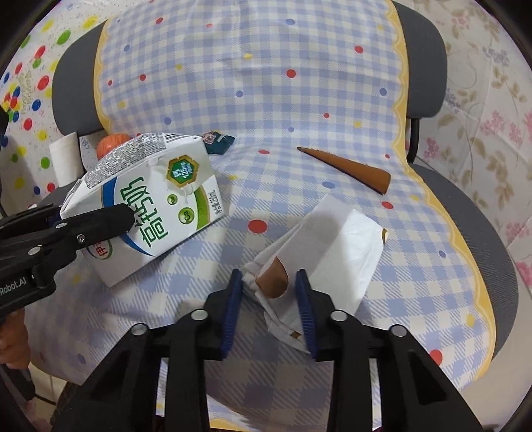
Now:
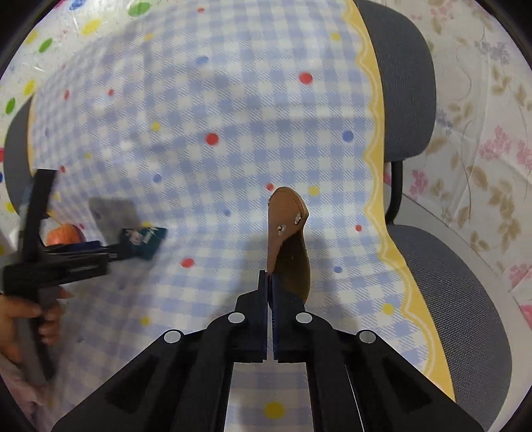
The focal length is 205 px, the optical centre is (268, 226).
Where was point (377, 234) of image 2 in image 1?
[400, 162]
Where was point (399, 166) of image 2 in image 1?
[417, 124]
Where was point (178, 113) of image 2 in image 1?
[269, 51]
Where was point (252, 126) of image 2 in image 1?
[321, 71]
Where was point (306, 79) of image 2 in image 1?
[359, 50]
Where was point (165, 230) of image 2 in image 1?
[233, 138]
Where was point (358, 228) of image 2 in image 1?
[387, 156]
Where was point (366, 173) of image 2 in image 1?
[393, 120]
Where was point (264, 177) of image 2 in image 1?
[324, 108]
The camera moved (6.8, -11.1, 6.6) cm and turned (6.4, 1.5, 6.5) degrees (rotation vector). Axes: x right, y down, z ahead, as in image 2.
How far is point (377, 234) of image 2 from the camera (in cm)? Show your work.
Match in image 1: (400, 162)
Lens distortion: too large to triangulate
Depth ≈ 24.0 cm
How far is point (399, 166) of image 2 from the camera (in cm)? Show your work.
Match in image 1: (417, 124)
Lens distortion: too large to triangulate
Depth ≈ 24.2 cm
